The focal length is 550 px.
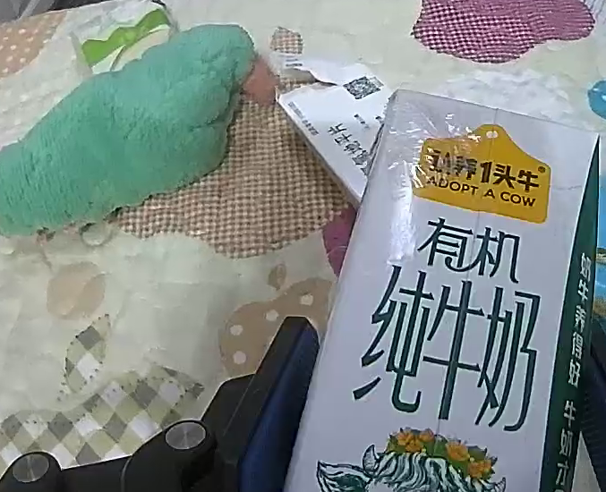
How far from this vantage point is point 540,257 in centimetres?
9.6

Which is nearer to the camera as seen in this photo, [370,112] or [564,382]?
[564,382]

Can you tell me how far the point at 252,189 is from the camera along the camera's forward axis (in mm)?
231

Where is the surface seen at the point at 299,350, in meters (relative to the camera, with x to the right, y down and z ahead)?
(-0.001, 0.020, 0.105)

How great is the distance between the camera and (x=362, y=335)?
96 mm

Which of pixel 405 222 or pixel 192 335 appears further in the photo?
pixel 192 335

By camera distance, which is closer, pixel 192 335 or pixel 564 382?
pixel 564 382

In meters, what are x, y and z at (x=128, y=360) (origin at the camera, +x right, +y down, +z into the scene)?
(-0.066, 0.042, 0.194)

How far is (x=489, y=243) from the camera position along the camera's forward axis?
9.8cm

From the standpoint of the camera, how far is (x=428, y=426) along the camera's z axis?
0.286ft

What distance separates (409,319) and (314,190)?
13.8 centimetres

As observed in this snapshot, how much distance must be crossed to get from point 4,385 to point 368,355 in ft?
0.559

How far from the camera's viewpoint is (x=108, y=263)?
219 millimetres

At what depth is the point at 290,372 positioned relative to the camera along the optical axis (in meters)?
0.100

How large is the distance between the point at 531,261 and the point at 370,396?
39mm

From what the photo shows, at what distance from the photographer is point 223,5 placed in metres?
0.308

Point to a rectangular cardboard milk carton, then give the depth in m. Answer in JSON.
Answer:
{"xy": [440, 385], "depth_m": 0.090}

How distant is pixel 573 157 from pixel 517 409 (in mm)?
53
